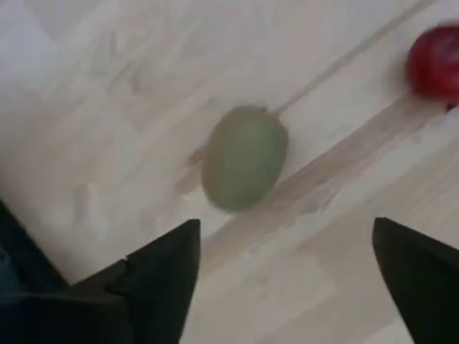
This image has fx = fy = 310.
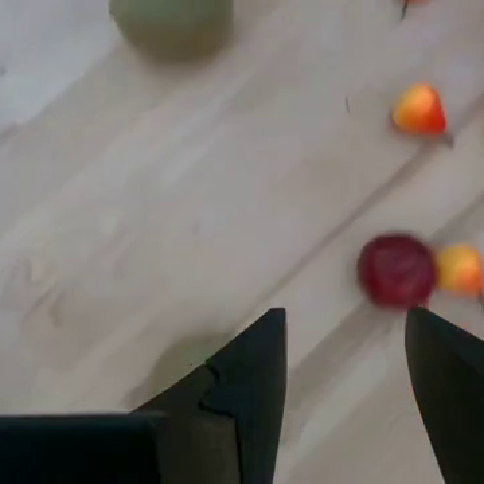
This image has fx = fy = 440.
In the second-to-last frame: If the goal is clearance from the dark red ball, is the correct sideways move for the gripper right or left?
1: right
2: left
2: left
